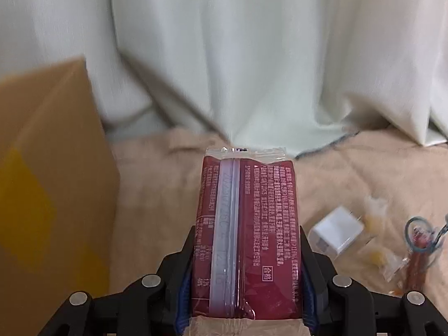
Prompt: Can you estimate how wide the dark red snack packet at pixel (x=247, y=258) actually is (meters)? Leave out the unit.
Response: 0.039

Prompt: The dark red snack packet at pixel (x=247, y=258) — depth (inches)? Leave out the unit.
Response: 3.4

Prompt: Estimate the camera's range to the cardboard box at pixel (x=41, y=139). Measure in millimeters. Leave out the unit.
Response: 123

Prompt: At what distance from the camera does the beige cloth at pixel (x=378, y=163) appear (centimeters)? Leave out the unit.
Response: 33.4

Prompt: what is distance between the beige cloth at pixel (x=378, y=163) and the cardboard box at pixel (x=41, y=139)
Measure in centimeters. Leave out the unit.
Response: 38.6

